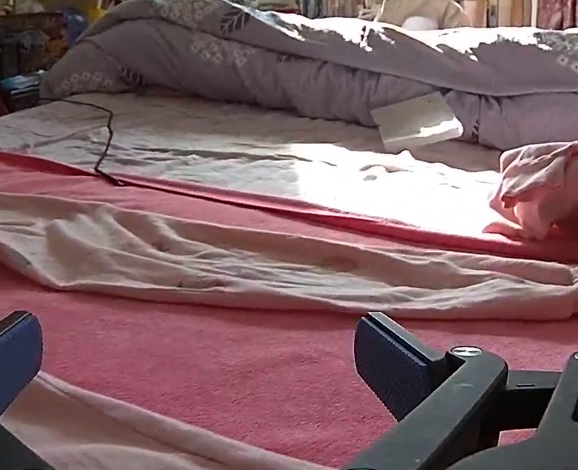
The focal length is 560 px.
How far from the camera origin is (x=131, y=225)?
0.487m

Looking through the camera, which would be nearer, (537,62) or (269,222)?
(269,222)

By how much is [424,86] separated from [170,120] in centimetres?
47.1

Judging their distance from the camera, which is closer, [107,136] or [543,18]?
[107,136]

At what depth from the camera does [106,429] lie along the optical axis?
0.754 feet

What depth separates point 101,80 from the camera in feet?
3.862

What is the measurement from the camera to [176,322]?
1.150 feet

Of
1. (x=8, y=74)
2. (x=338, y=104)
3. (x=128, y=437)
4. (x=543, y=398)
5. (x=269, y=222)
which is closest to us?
(x=543, y=398)

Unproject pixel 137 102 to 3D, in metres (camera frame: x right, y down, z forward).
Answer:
(-0.318, -0.279, 1.136)

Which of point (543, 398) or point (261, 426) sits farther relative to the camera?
point (261, 426)

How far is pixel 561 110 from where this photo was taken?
2.968 ft

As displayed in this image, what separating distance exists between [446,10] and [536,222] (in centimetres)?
143.0

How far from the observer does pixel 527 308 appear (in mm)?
385

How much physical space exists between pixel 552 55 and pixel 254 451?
3.196 ft

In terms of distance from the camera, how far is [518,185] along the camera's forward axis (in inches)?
21.16

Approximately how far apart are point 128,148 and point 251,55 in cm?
42.1

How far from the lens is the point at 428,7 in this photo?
1731 millimetres

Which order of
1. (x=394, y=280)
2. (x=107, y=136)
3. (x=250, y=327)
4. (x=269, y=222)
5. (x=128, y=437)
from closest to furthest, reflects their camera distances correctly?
1. (x=128, y=437)
2. (x=250, y=327)
3. (x=394, y=280)
4. (x=269, y=222)
5. (x=107, y=136)

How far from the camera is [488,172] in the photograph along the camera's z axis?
2.675 feet

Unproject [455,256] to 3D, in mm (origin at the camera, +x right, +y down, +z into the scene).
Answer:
(147, 20, 479)

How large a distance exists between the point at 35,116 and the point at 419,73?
0.724m

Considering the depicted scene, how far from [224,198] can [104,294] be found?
0.241 metres

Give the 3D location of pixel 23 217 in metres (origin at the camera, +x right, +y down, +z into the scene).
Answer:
(-0.248, -0.014, 0.489)
